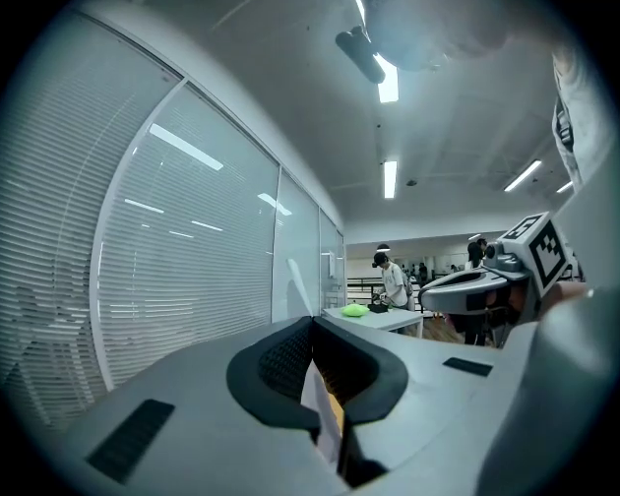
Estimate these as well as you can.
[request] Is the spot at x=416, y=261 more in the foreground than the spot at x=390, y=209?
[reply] no
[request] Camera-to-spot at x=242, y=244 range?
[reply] Somewhere near 0.92 m.
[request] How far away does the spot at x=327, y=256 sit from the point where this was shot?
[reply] Looks like 2.14 m.
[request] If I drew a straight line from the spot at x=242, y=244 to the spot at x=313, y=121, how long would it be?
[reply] They're about 1.73 m apart.
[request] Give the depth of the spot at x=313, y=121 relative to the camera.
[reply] The camera is 1.51 m from the spot at x=313, y=121.
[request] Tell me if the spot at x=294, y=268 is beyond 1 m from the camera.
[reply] yes
